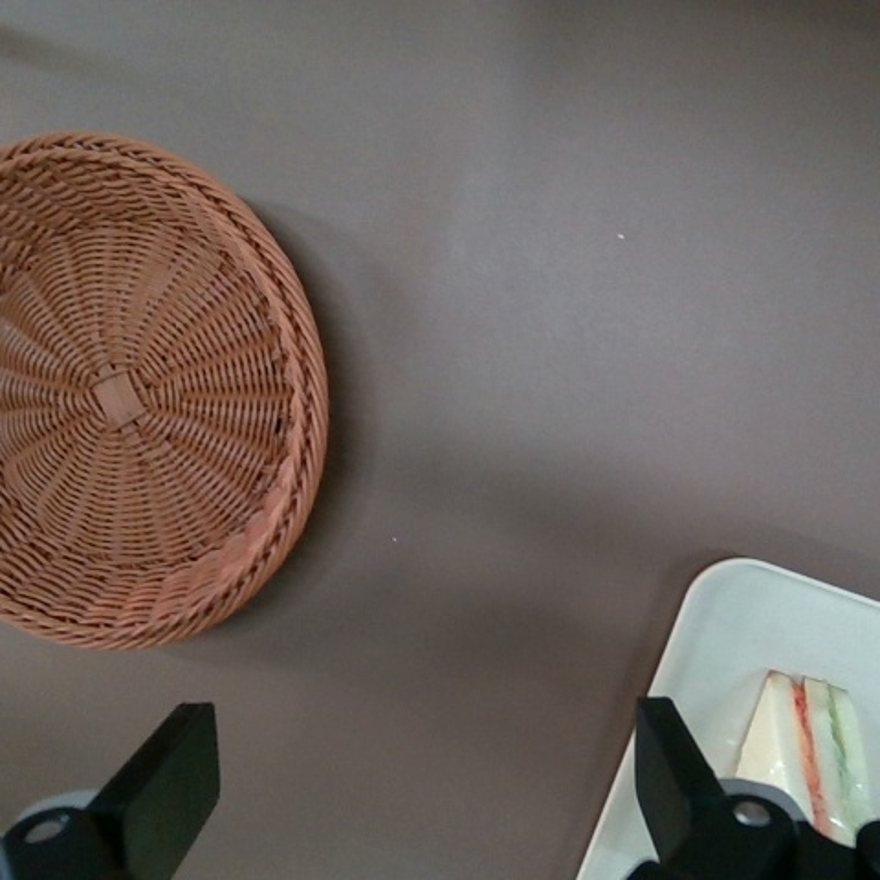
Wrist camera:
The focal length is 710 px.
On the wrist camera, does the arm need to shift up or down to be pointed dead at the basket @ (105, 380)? That's a move up.
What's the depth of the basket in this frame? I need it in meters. Maybe 0.446 m.
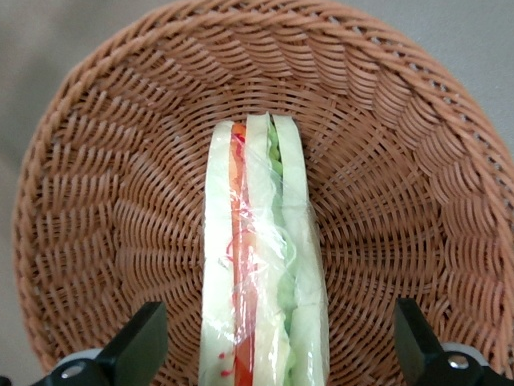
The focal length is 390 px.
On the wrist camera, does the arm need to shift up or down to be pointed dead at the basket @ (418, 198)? That's a move up.
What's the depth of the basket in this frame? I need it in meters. Maybe 0.228 m.
